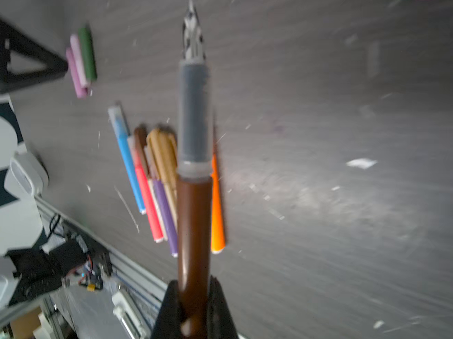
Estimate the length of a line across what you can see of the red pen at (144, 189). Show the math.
Actual span ≈ 13.2 cm
Endpoints: (129, 136), (159, 241)
Apparent span = √((159 − 129)² + (241 − 136)²) = 109 px
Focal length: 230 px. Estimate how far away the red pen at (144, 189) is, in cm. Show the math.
Distance = focal length × actual span ÷ apparent span = 230 × 13.2 ÷ 109 = 27.9 cm
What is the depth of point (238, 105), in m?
0.19
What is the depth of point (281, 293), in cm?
21.4
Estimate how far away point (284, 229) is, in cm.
19.3
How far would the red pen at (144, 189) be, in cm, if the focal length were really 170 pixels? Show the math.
Distance = focal length × actual span ÷ apparent span = 170 × 13.2 ÷ 109 = 20.6 cm
